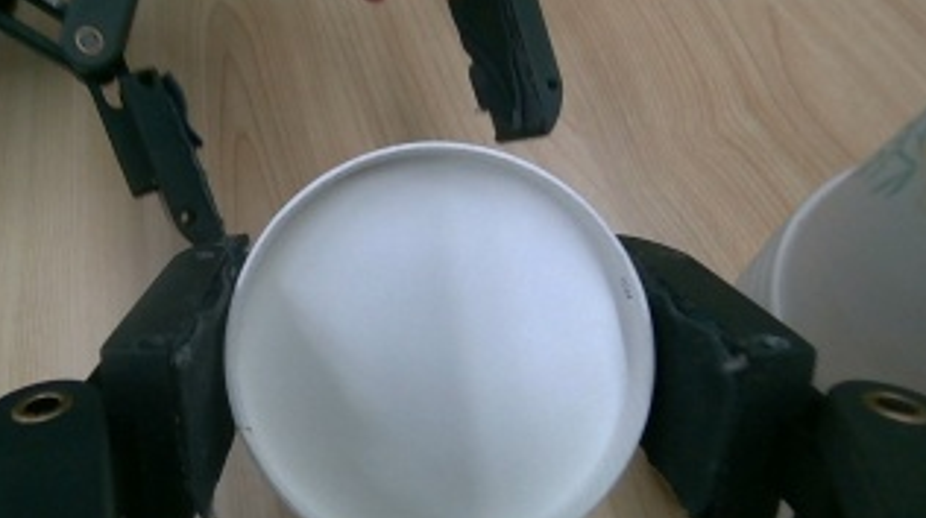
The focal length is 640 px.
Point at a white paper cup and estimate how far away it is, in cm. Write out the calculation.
Pixel: (438, 349)
Opposite edges: (227, 355), (652, 355)
Span in the image = 652 − 227 = 425 px
Real span ≈ 5.3 cm
Depth = focal length × real span / span in the image = 640 × 5.3 / 425 = 8.0 cm
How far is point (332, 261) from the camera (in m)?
0.083
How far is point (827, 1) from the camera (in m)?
0.257
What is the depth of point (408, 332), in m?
0.082
